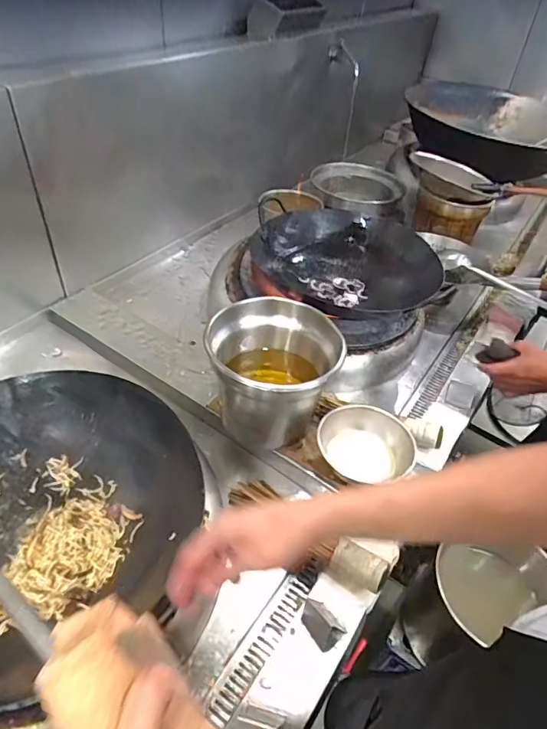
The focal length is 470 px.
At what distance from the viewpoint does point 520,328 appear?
119.1cm

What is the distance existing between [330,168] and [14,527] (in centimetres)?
140.9

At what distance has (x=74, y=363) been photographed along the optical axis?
3.434 feet

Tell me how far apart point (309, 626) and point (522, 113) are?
6.708ft

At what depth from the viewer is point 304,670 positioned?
609mm

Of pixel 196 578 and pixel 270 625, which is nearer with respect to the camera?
pixel 196 578

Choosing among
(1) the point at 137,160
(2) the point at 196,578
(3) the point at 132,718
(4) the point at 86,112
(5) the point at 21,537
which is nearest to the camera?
(3) the point at 132,718

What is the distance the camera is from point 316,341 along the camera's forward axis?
0.893 metres

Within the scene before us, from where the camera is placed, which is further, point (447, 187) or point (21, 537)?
point (447, 187)

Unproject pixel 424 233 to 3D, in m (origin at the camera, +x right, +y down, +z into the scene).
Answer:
(0.449, -0.392, 1.390)

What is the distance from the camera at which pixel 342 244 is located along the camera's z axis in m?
1.182

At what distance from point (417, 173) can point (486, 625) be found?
1.089 m

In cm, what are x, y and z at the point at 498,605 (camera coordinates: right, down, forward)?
(45.7, 49.0, 94.7)

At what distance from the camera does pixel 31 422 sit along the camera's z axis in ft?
2.443

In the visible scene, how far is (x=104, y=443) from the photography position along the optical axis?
73.1 cm

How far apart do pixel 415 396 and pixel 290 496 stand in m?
0.401

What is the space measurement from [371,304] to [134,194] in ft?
2.326

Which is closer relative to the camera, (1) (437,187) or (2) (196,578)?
(2) (196,578)

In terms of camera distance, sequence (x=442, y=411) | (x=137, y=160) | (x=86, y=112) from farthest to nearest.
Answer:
(x=137, y=160)
(x=86, y=112)
(x=442, y=411)

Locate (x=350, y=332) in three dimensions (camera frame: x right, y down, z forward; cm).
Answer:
(16.8, -6.9, 101.8)

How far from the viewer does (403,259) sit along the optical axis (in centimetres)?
110.7

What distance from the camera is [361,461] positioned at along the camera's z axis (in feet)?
2.565

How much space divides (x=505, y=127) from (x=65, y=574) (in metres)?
2.132
